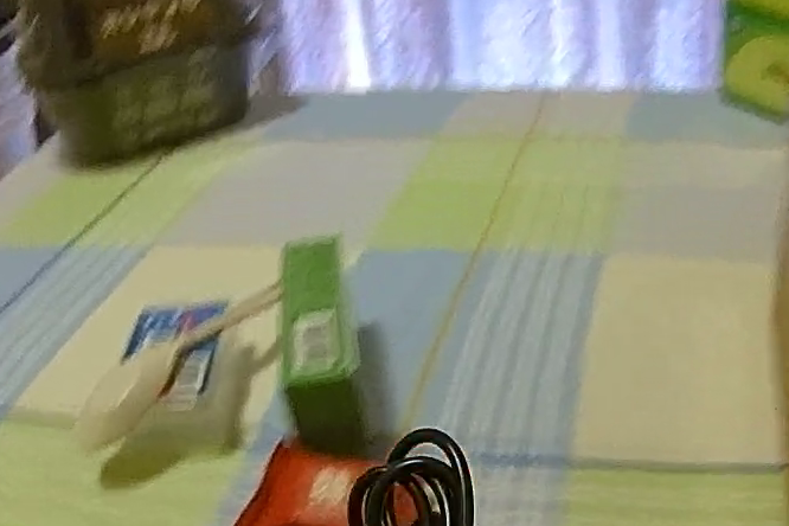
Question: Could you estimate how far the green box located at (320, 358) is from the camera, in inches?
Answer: Depth: 14.2 inches.

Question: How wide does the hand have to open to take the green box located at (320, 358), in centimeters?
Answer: roughly 3.2 centimeters

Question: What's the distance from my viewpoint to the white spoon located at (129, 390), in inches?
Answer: The white spoon located at (129, 390) sits about 15.1 inches away.

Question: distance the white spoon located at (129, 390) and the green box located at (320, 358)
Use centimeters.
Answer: Approximately 9.4 centimeters.

